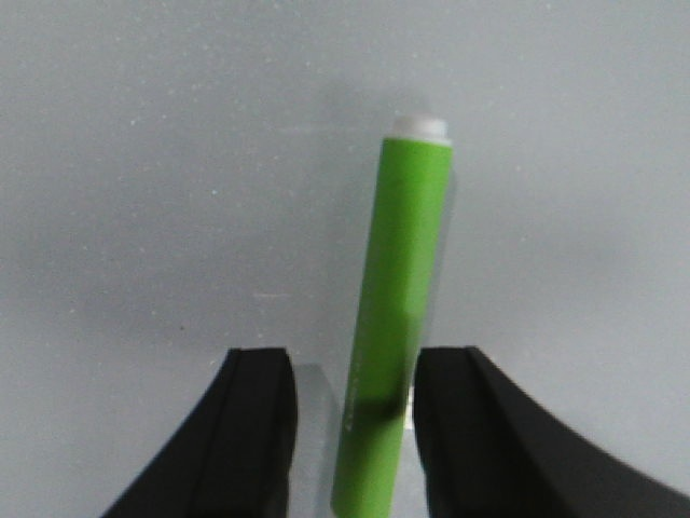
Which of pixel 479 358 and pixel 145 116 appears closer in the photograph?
pixel 479 358

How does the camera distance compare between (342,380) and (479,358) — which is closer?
(479,358)

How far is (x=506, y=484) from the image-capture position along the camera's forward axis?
0.254ft

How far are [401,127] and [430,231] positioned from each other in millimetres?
26

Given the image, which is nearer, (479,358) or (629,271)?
(479,358)

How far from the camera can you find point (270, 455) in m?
0.082

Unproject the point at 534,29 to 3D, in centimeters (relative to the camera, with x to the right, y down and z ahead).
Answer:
(4.3, -4.9, 12.0)

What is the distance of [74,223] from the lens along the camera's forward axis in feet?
0.426

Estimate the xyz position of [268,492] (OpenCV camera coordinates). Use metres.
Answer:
(-0.010, 0.035, 0.077)

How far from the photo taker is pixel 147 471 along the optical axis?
76 millimetres

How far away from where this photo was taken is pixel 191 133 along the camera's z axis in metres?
0.126

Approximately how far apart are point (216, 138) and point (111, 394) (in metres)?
0.070

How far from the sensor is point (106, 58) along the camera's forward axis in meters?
0.124

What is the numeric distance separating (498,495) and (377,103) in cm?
8.5

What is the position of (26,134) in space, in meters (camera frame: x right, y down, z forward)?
(-0.075, -0.027, 0.127)

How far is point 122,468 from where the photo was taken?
5.48 inches

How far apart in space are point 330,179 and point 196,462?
0.070m

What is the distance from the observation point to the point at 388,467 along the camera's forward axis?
0.122 metres

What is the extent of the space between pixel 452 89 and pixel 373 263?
4.5cm

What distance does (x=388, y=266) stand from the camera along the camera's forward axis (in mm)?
112

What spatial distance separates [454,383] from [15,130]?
4.52 inches
